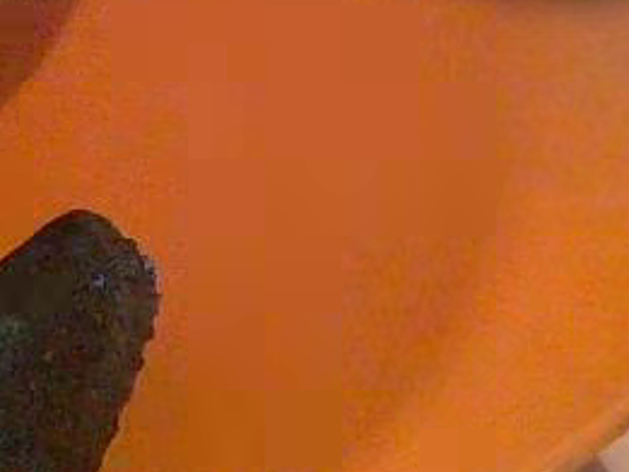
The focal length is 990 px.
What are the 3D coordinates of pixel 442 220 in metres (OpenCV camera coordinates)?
(0.015, -0.002, 0.114)

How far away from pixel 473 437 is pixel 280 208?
3.7cm

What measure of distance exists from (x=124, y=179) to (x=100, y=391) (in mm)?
43

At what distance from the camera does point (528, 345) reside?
0.105 m

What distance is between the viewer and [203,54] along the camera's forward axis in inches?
5.09

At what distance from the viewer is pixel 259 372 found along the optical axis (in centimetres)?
11.2

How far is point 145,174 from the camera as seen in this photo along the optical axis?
12.6 cm

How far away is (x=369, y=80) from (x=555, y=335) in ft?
0.137

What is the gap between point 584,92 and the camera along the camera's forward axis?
116mm

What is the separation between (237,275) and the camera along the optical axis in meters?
0.119

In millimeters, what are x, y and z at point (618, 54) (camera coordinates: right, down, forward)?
(37, -22, 117)

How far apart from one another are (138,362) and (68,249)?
1.5cm

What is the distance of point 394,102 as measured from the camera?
124mm

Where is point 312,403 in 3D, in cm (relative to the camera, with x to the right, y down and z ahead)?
(0.0, 1.8, 10.8)

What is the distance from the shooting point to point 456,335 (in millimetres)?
107

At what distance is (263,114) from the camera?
0.412ft
